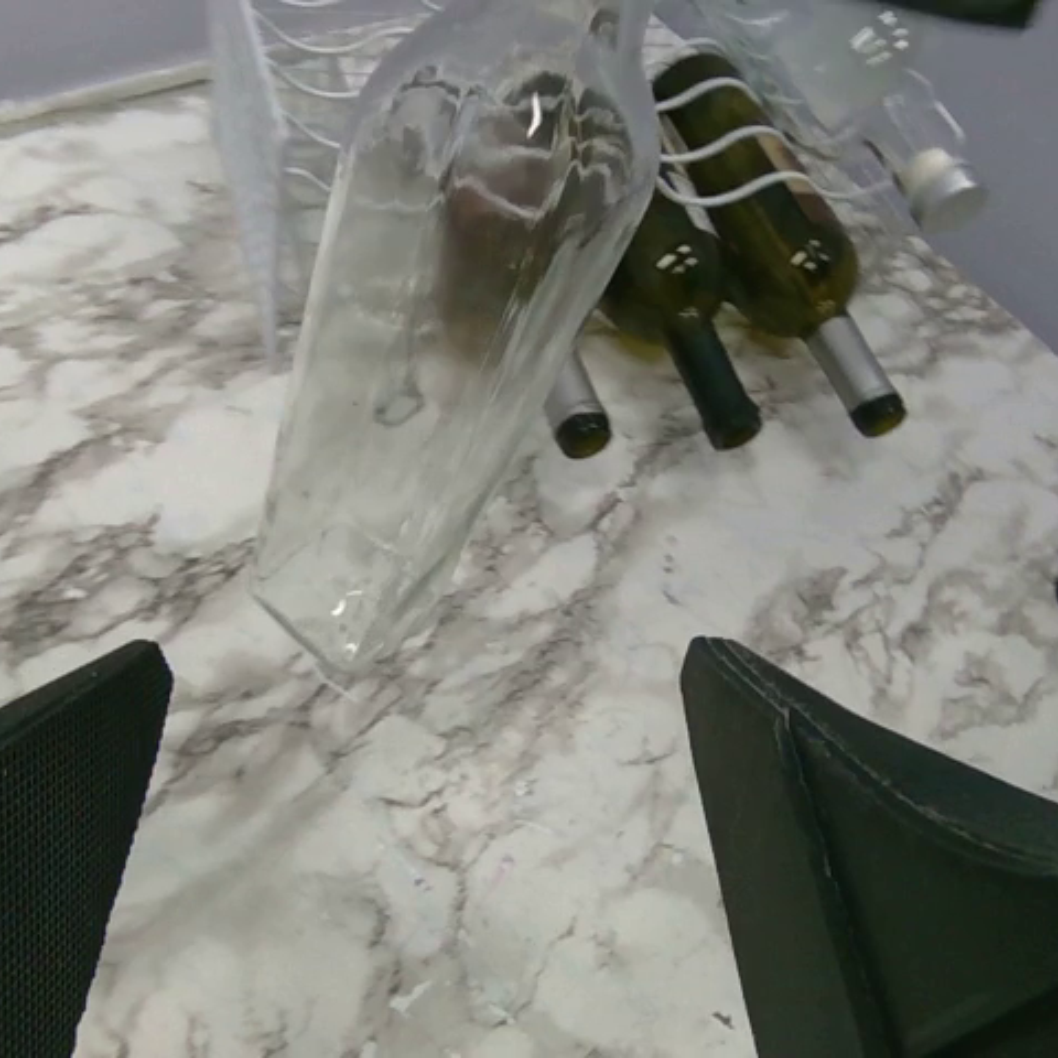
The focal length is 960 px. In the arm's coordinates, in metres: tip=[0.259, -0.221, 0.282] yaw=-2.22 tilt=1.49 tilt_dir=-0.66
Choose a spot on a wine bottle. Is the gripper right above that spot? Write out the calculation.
Wine bottle: pixel (664, 292)
Where the gripper would land: (305, 988)
Gap right in the picture ≈ 0.159 m
Gap up in the picture ≈ 0.346 m
Picture right, in the arm's axes = (cos(yaw), sin(yaw)) = (cos(-2.22), sin(-2.22)) = (-0.605, -0.797)
Picture up, in the arm's axes = (-sin(yaw), cos(yaw)) = (0.797, -0.605)
Move = gap right × picture right + gap up × picture up = 0.159 × (-0.605, -0.797) + 0.346 × (0.797, -0.605) = (0.180, -0.336) m
Target = tip + move = (0.259, -0.221) + (0.180, -0.336) = (0.439, -0.557) m
Distance to move = √(0.180² + (-0.336)²) = 0.381 m
Lined up (within 0.02 m)? 0.381 ≥ 0.02, so no
